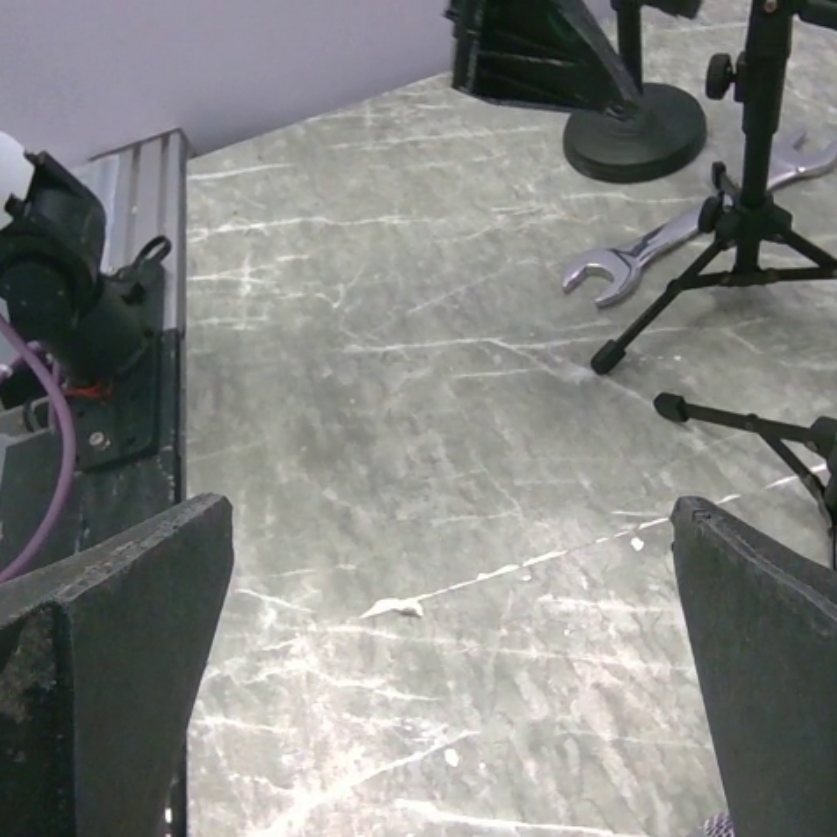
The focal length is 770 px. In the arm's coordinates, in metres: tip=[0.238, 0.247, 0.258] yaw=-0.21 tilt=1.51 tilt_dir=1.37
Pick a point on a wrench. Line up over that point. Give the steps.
Wrench: pixel (616, 262)
Going straight down, the gripper lands at: (571, 782)
Error right in the picture: about 0.054 m
Error up in the picture: about 0.321 m
Picture right, in the arm's axes = (cos(yaw), sin(yaw)) = (cos(-0.21), sin(-0.21)) = (0.978, -0.208)
Picture up, in the arm's axes = (-sin(yaw), cos(yaw)) = (0.208, 0.978)
Move = error right * picture right + error up * picture up = 0.054 * (0.978, -0.208) + 0.321 * (0.208, 0.978) = (0.120, 0.303) m
Target = tip + move = (0.238, 0.247) + (0.120, 0.303) = (0.358, 0.550) m
Distance to move = sqrt(0.120^2 + 0.303^2) = 0.326 m
Lined up already (within 0.02 m)? 0.326 >= 0.02, so no
